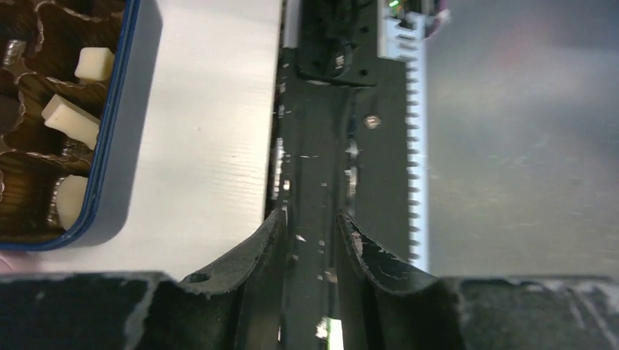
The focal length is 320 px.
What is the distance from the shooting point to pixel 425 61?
0.957 ft

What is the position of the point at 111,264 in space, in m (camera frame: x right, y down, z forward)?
(-0.132, 0.057, 0.203)

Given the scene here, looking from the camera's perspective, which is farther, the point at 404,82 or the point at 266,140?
the point at 404,82

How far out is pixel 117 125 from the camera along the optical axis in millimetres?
204

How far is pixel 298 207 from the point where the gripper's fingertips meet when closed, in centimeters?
9.0

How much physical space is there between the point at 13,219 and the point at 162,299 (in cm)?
20.2

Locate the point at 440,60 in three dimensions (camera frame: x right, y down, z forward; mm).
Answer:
(119, -110, 296)

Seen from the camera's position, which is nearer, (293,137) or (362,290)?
(362,290)

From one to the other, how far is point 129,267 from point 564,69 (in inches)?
17.55

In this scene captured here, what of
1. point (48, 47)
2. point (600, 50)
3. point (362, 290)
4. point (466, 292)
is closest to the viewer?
point (466, 292)

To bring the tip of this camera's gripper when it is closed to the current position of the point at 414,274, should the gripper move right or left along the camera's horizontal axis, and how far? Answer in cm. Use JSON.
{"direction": "right", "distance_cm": 2.7}

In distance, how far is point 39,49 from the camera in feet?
0.587

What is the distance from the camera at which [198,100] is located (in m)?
0.235

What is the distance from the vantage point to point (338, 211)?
0.804 ft

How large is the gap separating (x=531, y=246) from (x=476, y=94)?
14.8 cm

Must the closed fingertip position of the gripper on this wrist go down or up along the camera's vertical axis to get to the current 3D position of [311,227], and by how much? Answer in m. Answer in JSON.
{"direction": "down", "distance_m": 0.020}

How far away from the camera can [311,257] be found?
9.24 inches

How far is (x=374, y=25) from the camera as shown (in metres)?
0.280

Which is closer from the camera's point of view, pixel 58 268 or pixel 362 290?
pixel 362 290

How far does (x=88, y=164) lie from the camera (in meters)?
0.190

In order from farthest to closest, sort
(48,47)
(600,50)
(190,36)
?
(600,50) → (190,36) → (48,47)

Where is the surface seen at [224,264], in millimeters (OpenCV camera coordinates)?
(-24, 24, 84)

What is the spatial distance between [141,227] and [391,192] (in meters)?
0.187

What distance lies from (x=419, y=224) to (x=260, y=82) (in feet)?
0.564

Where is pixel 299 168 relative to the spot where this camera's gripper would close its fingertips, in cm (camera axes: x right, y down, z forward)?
(-1.0, -2.4, 9.5)

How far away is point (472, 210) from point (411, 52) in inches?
6.03

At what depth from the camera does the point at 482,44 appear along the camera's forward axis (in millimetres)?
313
